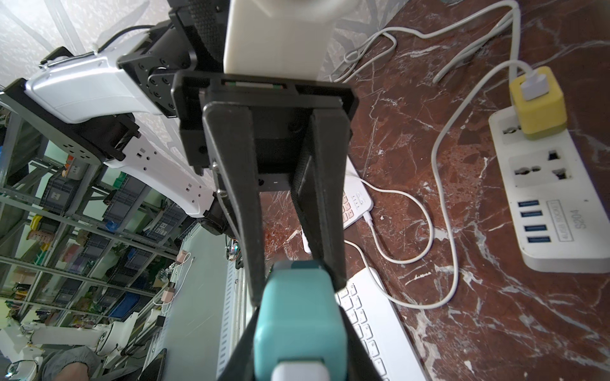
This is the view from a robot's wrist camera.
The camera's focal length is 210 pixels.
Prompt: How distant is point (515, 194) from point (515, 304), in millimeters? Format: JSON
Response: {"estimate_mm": 90}

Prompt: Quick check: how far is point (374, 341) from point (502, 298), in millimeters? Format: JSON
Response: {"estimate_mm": 133}

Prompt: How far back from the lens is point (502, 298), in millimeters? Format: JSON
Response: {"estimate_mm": 194}

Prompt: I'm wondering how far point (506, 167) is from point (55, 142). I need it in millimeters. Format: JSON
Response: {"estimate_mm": 555}

